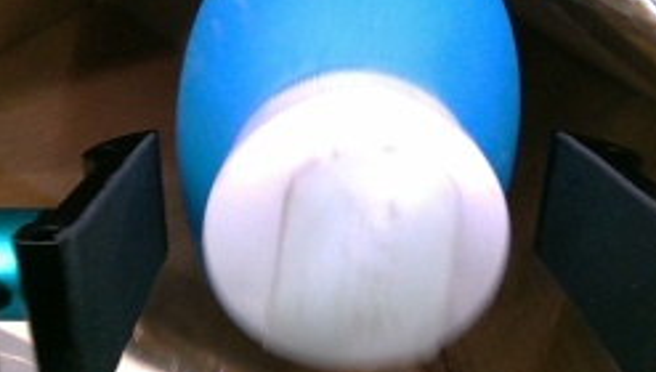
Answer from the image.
[INFO] 3D distance between the surface at [33, 174] and the surface at [22, 30] (cm): 6
[INFO] the surface at [628, 320] observed depth (cm): 8
[INFO] foreground pick, the surface at [27, 267] vs the surface at [22, 30]: surface at [27, 267]
[INFO] distance camera to the surface at [33, 174] (cm): 12
